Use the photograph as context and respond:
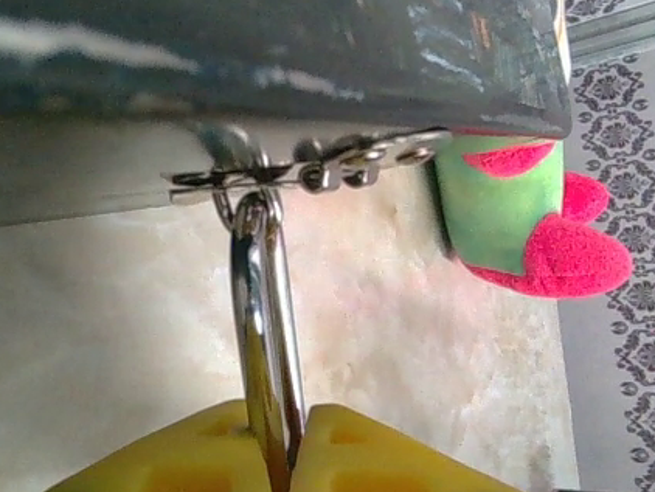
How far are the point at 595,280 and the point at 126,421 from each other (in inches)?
8.53

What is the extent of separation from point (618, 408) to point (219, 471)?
64.1 cm

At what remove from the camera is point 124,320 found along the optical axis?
13.2cm

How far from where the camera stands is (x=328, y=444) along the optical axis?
73 mm

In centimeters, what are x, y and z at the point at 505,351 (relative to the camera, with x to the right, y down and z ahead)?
(11.4, 6.7, 40.8)

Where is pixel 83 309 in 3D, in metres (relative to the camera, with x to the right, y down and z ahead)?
(-0.050, 0.013, 0.123)

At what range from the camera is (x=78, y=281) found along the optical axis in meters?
0.12

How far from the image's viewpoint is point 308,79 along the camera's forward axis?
0.04m

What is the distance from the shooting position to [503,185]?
11.21 inches

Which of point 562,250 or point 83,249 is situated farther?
point 562,250

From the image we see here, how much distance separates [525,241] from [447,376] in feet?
0.25

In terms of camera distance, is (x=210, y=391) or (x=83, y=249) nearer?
(x=83, y=249)

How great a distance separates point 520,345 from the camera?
450 millimetres

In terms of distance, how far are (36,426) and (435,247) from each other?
0.24 meters

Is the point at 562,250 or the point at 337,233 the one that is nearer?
the point at 337,233

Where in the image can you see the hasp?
(308, 159)

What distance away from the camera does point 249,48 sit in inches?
1.58

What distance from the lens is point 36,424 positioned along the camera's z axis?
11.1cm
